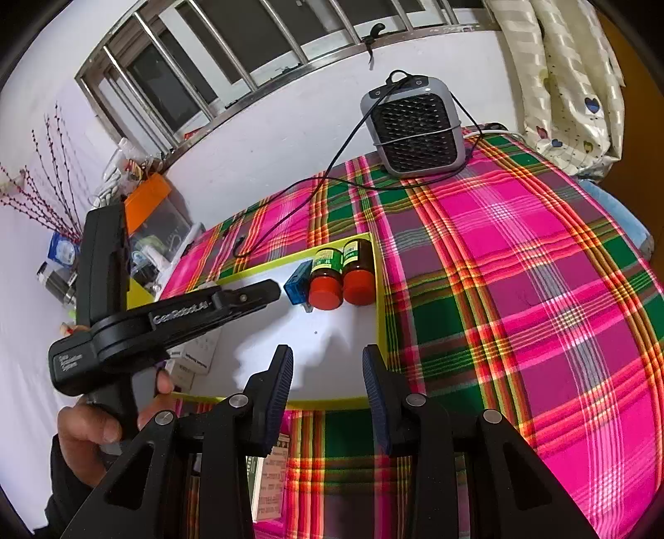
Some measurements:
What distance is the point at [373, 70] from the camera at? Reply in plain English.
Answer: 44.6 cm.
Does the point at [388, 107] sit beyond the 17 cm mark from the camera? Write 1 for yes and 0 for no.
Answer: 1
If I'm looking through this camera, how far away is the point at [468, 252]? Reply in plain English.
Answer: 20.7 cm.
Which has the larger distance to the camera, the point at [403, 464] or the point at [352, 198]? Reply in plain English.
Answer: The more distant is the point at [352, 198].
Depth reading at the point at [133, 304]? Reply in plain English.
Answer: That's 43.4 cm.
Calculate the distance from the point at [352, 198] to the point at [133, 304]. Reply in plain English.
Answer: About 49.4 cm.
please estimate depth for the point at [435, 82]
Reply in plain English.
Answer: It's 20.8 cm away.
